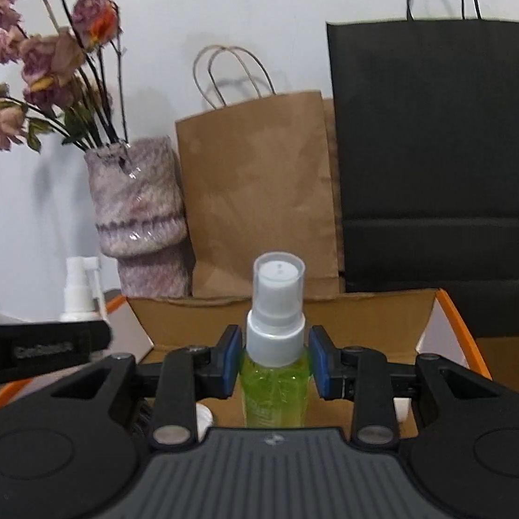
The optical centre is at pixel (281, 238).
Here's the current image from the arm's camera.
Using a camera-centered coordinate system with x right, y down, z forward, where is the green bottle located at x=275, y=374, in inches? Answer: 0.0, 1.8, 4.7
